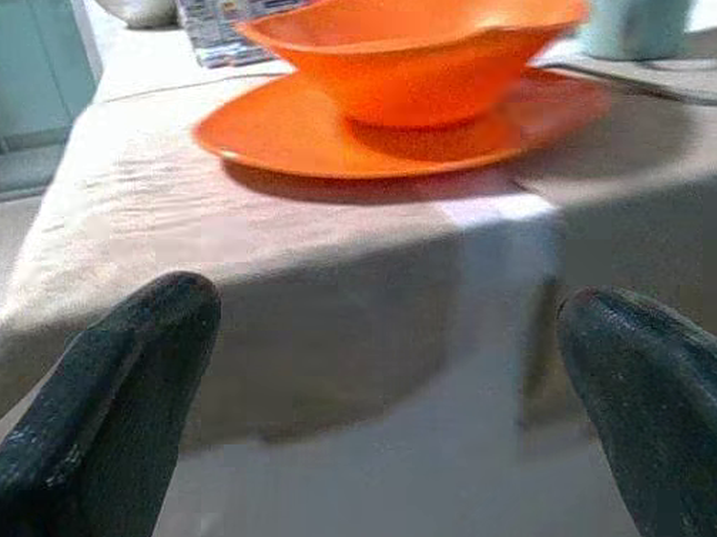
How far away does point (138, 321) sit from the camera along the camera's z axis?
0.259ft

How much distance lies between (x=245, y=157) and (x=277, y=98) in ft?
0.40

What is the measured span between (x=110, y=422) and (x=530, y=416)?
1.040 feet

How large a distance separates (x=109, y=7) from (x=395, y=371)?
0.69 meters

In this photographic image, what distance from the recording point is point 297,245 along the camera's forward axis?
9.33 inches

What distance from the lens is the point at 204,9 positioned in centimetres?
56.1

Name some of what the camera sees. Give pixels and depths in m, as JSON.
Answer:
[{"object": "bowl", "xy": [416, 49], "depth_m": 0.260}]

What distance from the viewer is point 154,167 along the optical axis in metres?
0.32

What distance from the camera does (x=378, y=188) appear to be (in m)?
0.28

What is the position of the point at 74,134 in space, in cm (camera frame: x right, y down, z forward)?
(-20.5, -9.7, 41.2)

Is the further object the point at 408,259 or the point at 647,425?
the point at 408,259

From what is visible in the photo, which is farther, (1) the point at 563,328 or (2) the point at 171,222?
(2) the point at 171,222

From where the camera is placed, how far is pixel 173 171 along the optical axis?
12.41 inches

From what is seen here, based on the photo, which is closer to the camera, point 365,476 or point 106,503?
point 106,503

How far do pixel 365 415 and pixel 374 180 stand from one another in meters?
0.11

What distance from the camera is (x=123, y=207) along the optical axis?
279 mm

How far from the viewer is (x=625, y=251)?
0.926ft

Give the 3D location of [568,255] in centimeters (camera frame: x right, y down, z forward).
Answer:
(9.7, -0.6, 27.0)
